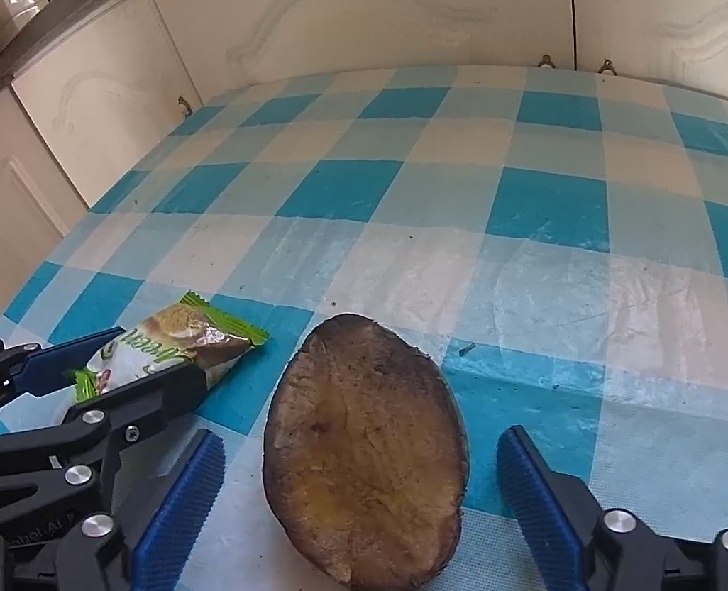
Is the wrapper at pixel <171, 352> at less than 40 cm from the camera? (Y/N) Y
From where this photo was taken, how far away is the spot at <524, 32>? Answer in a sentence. The camera is separated from the spot at <524, 32> by 29.4 cm.
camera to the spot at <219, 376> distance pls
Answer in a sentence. Measured from the camera, the spot at <219, 376> is 15.6 cm away.
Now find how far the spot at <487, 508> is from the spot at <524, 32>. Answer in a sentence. distance from the spot at <524, 32> to the spot at <487, 508> is roughly 34.6 cm
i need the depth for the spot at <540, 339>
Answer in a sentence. The spot at <540, 339> appears at a camera distance of 14.4 cm.
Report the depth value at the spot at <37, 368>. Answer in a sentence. The camera sees the spot at <37, 368> at a depth of 13.9 cm.
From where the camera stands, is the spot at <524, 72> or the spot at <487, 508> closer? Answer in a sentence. Of the spot at <524, 72> and the spot at <487, 508>, the camera is closer to the spot at <487, 508>.
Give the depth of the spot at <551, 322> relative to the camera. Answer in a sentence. Along the camera's viewing axis, the spot at <551, 322> is 14.7 cm out.
